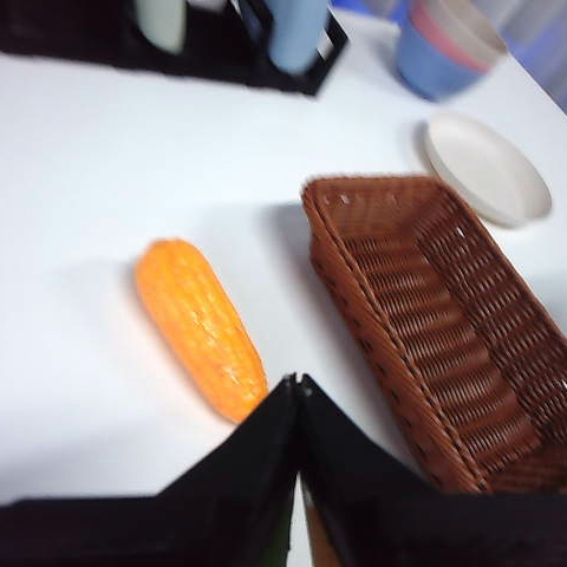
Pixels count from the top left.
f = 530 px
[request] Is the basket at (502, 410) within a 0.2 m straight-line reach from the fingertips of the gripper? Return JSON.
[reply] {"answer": false}
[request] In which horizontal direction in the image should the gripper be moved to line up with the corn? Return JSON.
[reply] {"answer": "left"}
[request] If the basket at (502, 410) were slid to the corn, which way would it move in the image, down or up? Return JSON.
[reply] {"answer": "up"}
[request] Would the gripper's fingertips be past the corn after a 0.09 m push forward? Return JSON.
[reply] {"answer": false}
